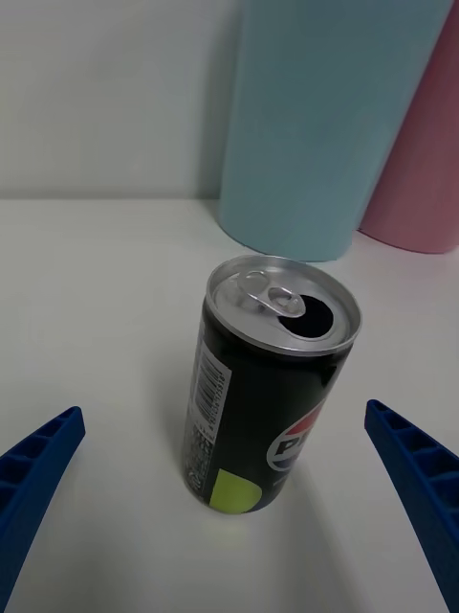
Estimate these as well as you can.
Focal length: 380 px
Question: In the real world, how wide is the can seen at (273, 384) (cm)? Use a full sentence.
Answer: A gripper closing on the can seen at (273, 384) needs an opening of about 4.7cm.

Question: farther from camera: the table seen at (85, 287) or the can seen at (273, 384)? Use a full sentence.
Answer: Measured from the camera, the farther of the table seen at (85, 287) and the can seen at (273, 384) is the table.

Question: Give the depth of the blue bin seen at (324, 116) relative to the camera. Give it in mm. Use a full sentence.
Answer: The camera is separated from the blue bin seen at (324, 116) by 287mm.

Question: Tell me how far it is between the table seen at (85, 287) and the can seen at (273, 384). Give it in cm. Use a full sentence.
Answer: Between the table seen at (85, 287) and the can seen at (273, 384), the distance is 21.3cm.

